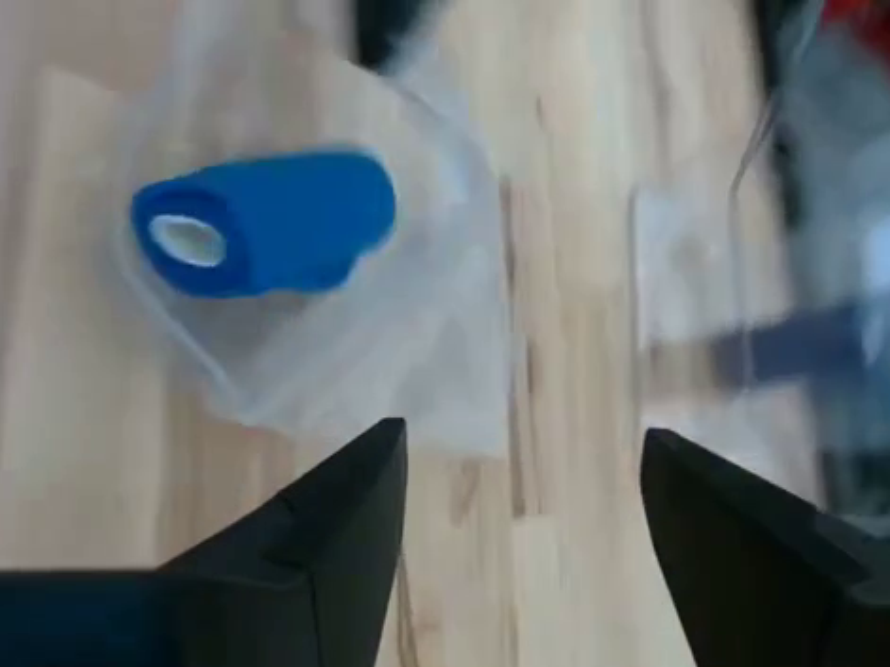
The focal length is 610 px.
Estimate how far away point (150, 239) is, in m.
0.19
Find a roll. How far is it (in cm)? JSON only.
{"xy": [252, 227], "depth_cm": 18.6}
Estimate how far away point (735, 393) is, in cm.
47.2
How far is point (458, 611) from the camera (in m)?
0.29
